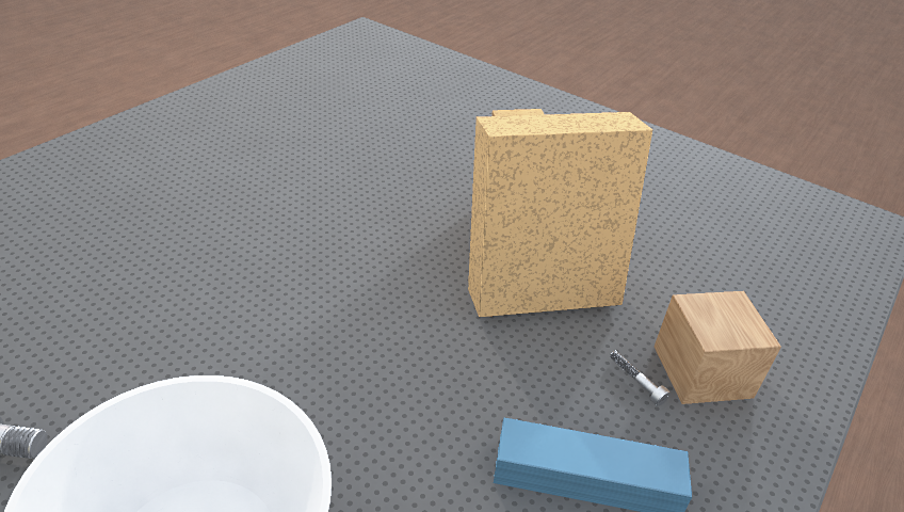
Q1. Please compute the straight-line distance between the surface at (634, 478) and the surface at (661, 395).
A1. About 9.4 cm

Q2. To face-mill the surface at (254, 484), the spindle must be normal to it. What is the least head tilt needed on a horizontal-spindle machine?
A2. About 31 deg

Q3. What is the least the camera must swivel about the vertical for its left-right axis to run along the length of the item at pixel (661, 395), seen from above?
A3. About 55 deg

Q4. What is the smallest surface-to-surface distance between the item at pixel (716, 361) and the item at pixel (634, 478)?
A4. About 6.6 cm

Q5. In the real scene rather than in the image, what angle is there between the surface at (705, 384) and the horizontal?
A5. About 90 deg

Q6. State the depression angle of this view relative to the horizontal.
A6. About 40 deg

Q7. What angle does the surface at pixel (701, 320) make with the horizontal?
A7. About 0 deg

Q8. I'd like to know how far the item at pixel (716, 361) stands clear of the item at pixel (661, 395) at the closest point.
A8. About 1.0 cm

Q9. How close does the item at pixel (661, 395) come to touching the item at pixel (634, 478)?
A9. About 5.7 cm

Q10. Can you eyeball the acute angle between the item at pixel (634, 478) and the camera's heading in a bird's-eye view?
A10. About 83 deg

